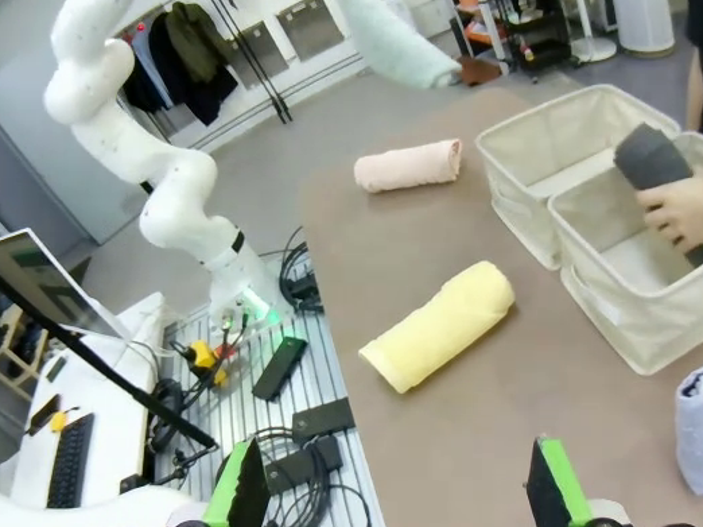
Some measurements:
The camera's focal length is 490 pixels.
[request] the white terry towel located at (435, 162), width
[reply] I'd say 78 mm.
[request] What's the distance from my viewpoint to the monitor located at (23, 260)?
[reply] It's about 926 mm away.
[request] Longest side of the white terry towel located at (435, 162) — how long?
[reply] Somewhere around 221 mm.
